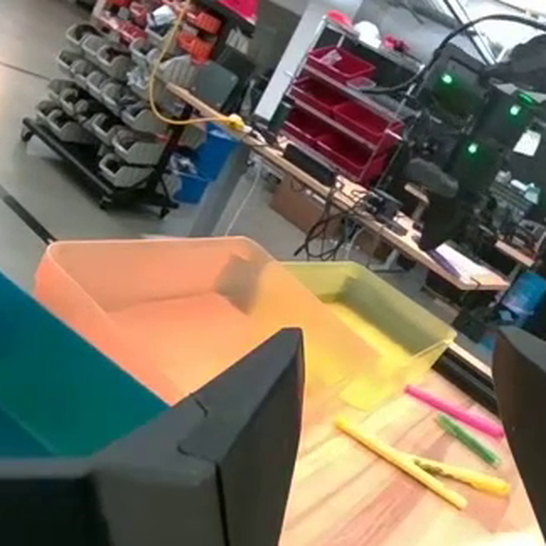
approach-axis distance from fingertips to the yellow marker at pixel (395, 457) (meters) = 0.308
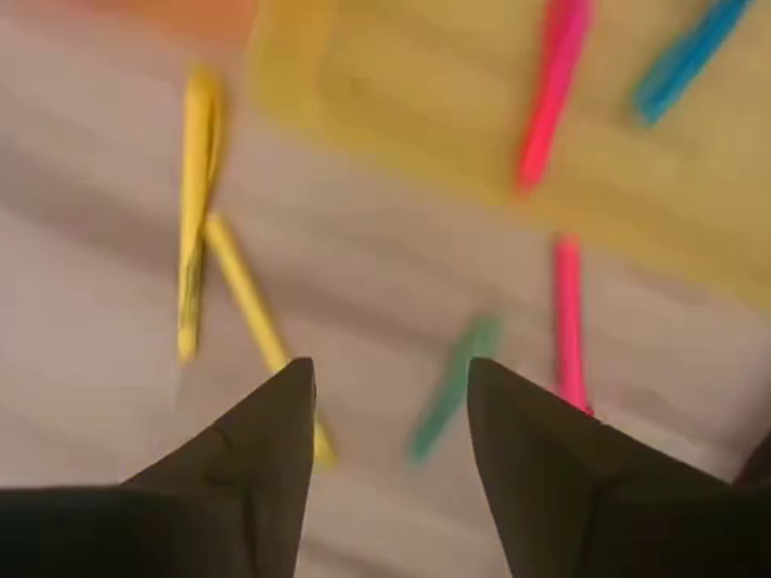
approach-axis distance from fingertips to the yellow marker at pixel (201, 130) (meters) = 0.148
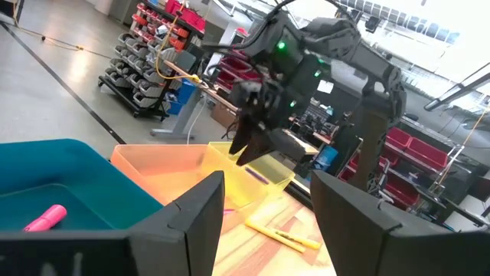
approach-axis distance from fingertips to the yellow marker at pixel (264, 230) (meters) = 0.305
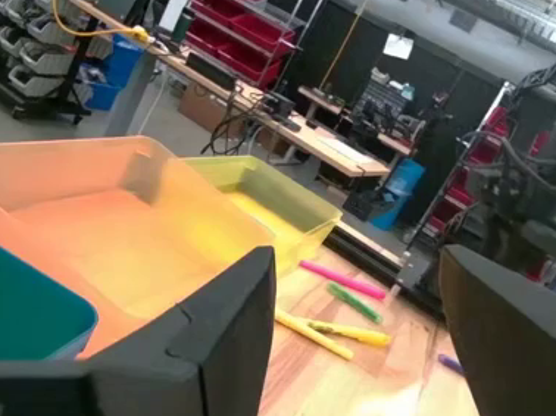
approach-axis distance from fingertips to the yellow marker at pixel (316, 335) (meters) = 0.321
